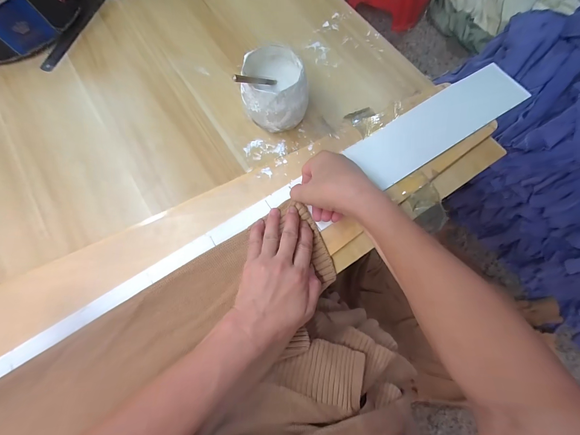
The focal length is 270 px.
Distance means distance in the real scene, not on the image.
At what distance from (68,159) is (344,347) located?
480 mm

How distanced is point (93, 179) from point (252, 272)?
0.290 metres

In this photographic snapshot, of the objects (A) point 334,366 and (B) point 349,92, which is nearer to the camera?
(A) point 334,366

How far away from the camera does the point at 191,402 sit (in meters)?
0.230

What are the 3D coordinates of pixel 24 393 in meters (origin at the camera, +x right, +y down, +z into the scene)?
(-0.292, 0.193, 0.292)

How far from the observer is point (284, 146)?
1.274 ft

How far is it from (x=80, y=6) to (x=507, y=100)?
2.365 ft

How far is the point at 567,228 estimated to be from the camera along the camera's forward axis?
77.9 centimetres

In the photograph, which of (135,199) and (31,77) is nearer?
(135,199)

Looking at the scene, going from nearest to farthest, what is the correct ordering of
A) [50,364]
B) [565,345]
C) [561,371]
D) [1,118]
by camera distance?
[561,371], [50,364], [1,118], [565,345]

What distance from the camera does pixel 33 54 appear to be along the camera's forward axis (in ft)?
1.509

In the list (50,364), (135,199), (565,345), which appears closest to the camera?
(50,364)

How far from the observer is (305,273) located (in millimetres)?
296

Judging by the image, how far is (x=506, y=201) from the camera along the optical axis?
892 mm

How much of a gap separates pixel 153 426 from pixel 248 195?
10.09 inches

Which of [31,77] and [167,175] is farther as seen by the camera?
[31,77]

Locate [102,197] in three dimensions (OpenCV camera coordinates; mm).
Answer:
(-270, -28, 382)

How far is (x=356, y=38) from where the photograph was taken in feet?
1.433

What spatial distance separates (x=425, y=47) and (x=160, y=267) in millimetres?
1555

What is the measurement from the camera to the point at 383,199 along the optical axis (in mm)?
243

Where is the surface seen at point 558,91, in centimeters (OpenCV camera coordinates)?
(67.3, -31.7, 66.7)

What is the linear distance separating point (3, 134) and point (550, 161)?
116.4 centimetres

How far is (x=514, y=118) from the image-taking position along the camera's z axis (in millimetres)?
726
